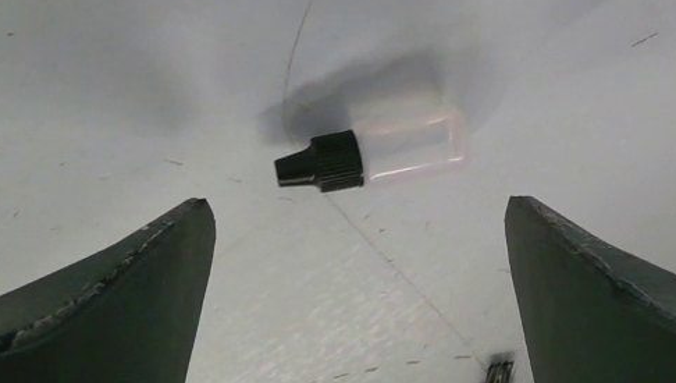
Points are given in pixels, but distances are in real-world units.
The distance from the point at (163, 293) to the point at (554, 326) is 3 inches.
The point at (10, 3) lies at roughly 6 inches from the camera.
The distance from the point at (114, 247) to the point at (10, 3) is 3 inches.
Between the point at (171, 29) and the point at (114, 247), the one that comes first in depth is the point at (114, 247).
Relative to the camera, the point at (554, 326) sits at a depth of 5 inches.
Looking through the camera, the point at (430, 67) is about 7 inches away.
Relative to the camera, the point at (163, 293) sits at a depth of 5 inches.
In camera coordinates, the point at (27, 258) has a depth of 7 inches.
